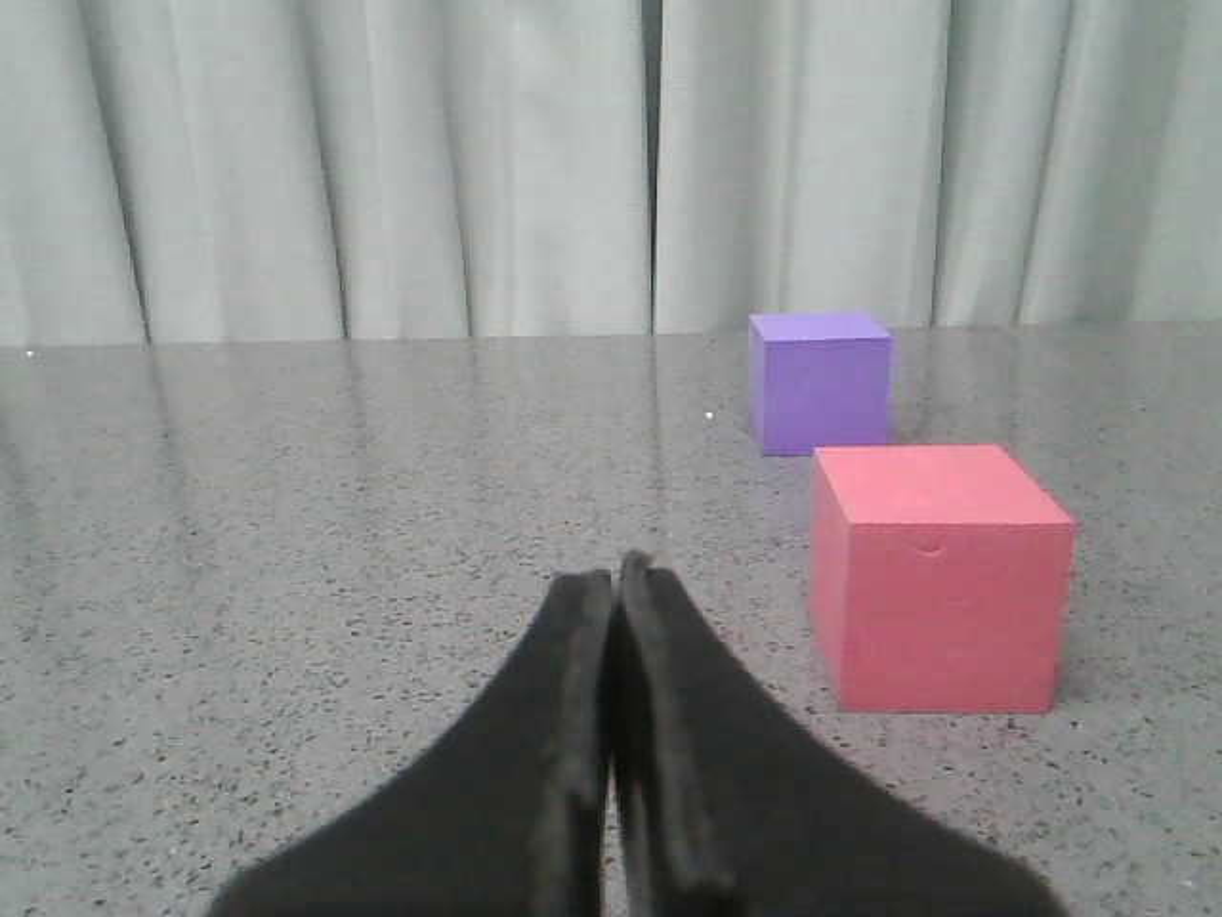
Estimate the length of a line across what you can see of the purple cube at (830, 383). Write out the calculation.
Real span ≈ 6.8 cm
Endpoints: (749, 383), (888, 383)
Span in pixels = 888 − 749 = 139 px
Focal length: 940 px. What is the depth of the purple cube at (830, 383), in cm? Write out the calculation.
Depth = focal length × real span ÷ span in pixels = 940 × 6.8 ÷ 139 = 46.0 cm
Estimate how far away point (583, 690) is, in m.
0.086
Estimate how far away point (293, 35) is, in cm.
63.2
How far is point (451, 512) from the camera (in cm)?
42.1
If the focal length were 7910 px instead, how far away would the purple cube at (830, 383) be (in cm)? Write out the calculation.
Depth = focal length × real span ÷ span in pixels = 7910 × 6.8 ÷ 139 = 387.0 cm
